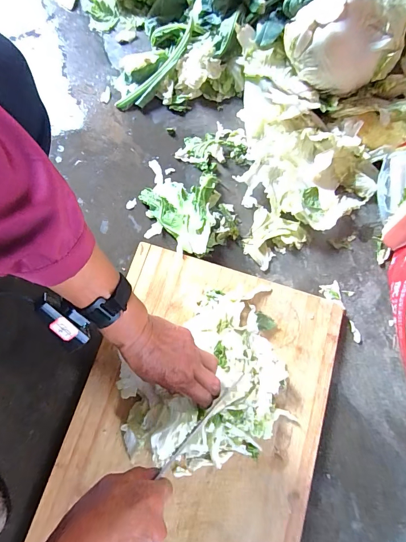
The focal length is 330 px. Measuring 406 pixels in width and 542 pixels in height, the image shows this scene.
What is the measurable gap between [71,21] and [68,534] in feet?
2.988

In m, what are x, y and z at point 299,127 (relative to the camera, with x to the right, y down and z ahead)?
(0.182, -0.272, 0.616)

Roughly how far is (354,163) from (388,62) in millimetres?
171

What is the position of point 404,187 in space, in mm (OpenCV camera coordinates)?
(346, -147, 580)

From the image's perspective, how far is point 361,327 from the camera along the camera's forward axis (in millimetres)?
588

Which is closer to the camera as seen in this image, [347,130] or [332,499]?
[332,499]

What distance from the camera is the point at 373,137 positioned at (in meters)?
0.603

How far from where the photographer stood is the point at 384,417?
0.560 metres

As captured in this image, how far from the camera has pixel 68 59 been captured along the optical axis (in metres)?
0.695

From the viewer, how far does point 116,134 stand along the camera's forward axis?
649mm

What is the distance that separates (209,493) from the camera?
0.513 m

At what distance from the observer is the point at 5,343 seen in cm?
58.7

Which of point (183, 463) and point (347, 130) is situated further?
point (347, 130)

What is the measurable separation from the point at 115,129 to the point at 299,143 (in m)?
0.364

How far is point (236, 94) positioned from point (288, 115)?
14.4 centimetres

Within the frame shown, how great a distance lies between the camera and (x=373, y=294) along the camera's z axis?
1.966 feet

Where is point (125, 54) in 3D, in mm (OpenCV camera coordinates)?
(-168, -469, 678)

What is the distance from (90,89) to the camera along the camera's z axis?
67.7 centimetres

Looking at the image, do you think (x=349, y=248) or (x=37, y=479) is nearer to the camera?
(x=37, y=479)

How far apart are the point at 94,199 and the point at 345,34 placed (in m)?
0.499

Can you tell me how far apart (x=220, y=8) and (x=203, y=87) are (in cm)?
15.4
